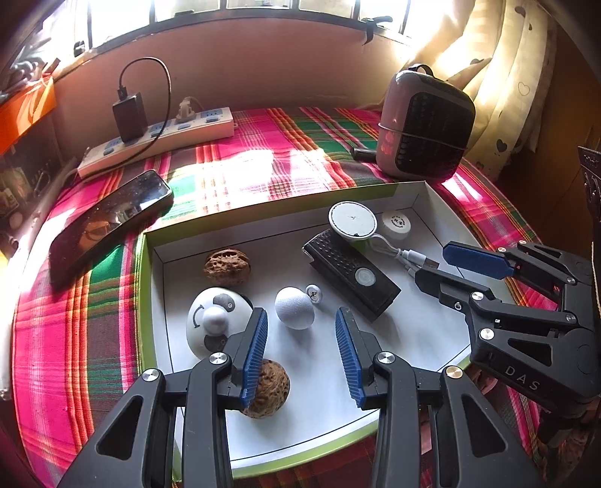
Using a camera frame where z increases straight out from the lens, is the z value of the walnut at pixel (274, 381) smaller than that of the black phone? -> yes
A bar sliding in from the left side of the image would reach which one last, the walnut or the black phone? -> the walnut
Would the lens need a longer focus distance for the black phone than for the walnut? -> yes
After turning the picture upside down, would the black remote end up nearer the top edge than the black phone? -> yes
